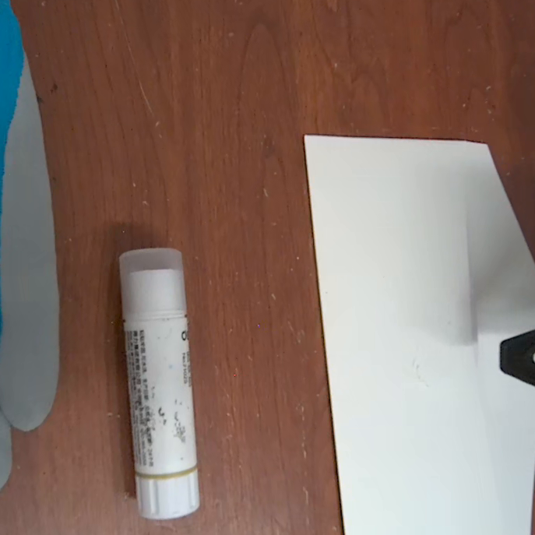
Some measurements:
[request] Right or left: which way would the paper seen at (432, 286) need to move to be horizontally centred in the frame?
[reply] left
[request] The paper seen at (432, 286) is fixed in place; which horizontal direction should the white glue stick seen at (152, 270) be shifted to reach it?
[reply] right
[request] Quick check: is the white glue stick seen at (152, 270) more than 4 centimeters wide?
[reply] Nope.
